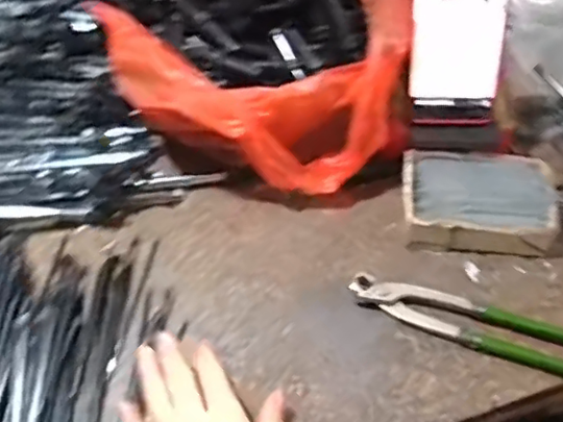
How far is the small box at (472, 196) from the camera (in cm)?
55.2
